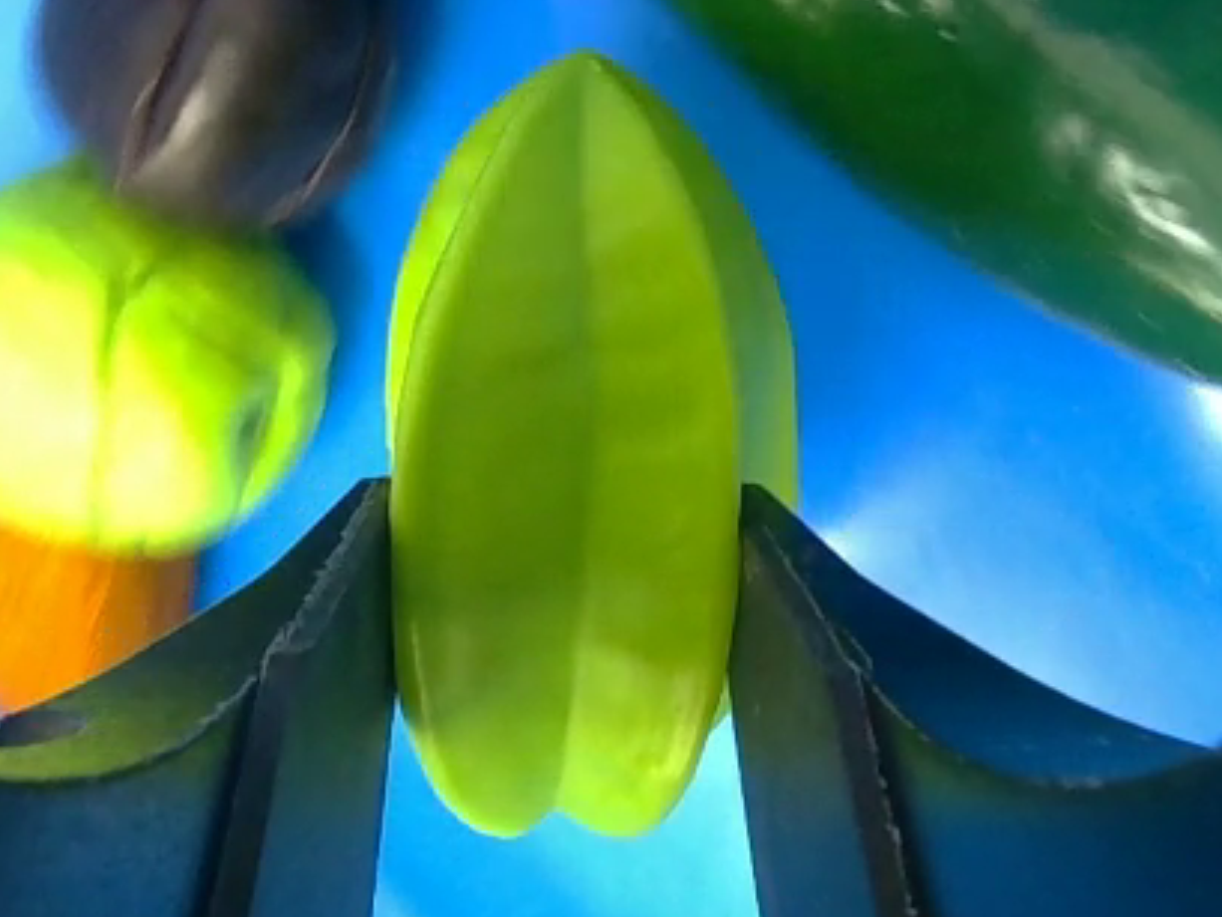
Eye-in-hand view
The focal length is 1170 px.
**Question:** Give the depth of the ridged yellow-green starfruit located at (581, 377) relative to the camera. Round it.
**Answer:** 12 cm

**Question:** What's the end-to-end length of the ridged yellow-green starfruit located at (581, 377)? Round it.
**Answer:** 9 cm

